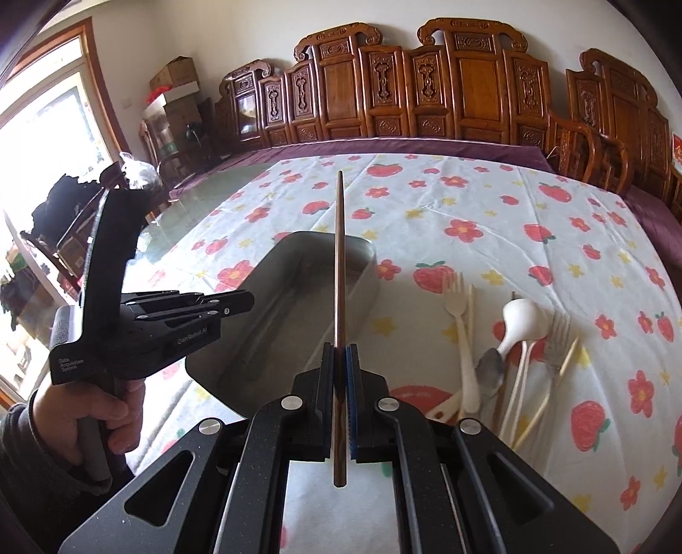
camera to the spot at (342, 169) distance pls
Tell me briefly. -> 23 inches or so.
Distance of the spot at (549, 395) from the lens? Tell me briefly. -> 6 inches, roughly.
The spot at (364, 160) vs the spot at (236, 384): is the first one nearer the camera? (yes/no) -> No
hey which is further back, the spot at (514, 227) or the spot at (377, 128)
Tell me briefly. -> Farther: the spot at (377, 128)
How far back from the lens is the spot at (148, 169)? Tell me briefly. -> Around 54 inches.
